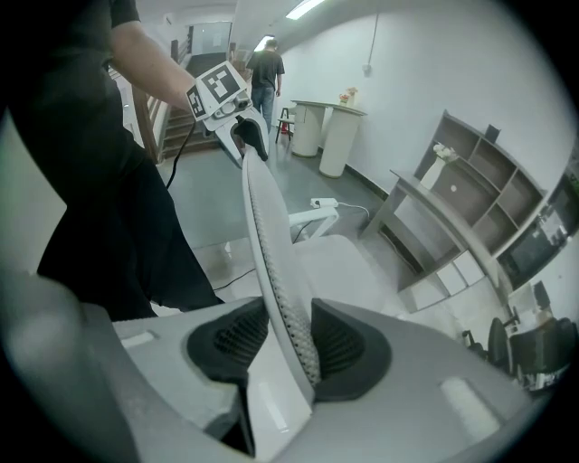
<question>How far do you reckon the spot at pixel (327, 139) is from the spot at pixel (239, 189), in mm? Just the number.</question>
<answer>1088</answer>
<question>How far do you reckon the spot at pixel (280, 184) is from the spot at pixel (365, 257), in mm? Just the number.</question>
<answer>1077</answer>
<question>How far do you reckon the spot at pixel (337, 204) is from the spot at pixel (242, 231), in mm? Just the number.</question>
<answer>795</answer>
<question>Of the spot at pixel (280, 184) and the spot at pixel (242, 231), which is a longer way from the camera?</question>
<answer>spot at pixel (280, 184)</answer>
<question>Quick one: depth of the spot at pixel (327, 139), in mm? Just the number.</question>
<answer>1314</answer>
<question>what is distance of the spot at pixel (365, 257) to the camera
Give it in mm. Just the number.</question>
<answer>1169</answer>
